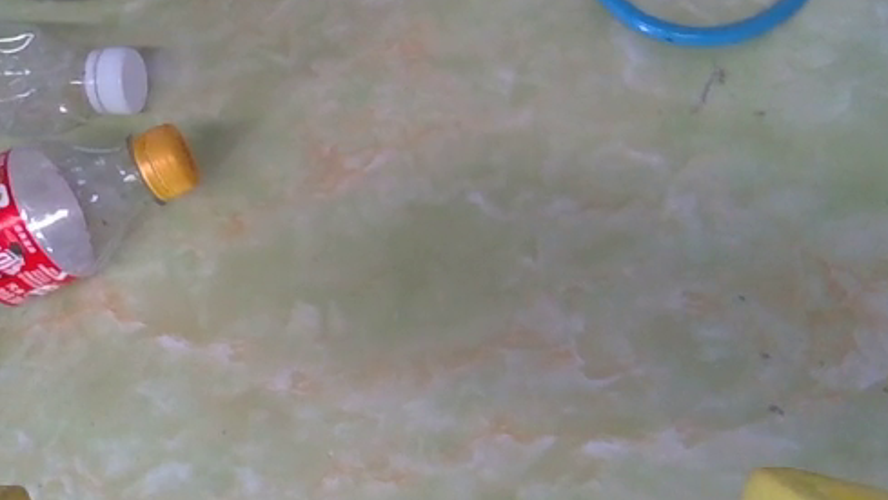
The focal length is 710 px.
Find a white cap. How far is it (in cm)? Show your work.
Location: (115, 71)
Endpoints: (117, 48), (117, 113)
Size in pixels = 113 - 48 = 65 px
Actual size ≈ 3.0 cm
Depth = focal length * actual size / size in pixels = 710 * 3.0 / 65 = 32.8 cm
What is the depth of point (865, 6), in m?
0.301
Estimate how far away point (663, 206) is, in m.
0.283
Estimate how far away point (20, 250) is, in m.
0.274
